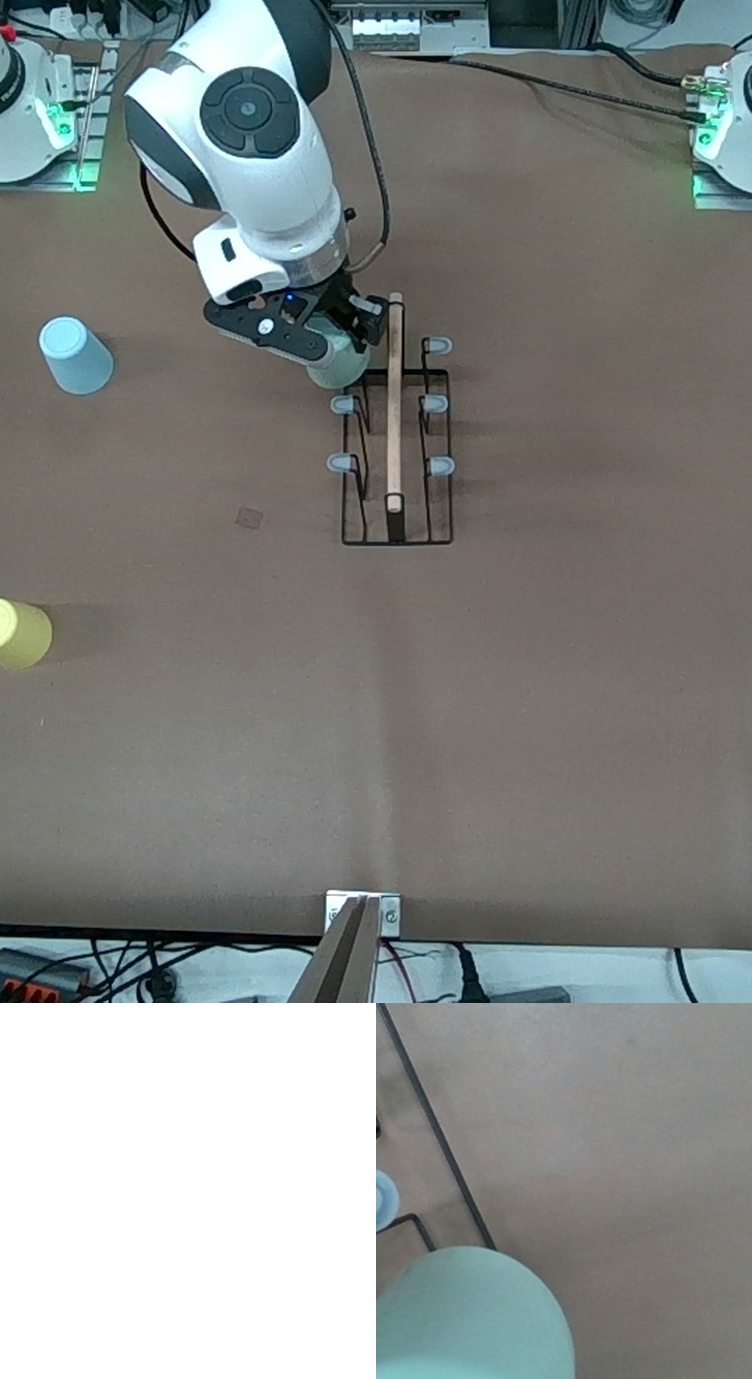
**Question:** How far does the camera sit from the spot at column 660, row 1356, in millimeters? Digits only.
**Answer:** 343

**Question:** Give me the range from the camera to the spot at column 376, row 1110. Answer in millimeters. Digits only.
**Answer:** 313

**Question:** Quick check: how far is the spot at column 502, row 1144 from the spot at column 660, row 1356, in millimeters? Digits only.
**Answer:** 147

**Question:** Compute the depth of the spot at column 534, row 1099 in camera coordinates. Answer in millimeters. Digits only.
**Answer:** 316

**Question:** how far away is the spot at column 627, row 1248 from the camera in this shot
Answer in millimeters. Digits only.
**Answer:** 332

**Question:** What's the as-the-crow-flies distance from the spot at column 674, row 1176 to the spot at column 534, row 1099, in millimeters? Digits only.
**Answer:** 83

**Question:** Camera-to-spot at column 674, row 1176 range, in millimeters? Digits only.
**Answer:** 326

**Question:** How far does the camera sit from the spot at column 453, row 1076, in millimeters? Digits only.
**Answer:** 312

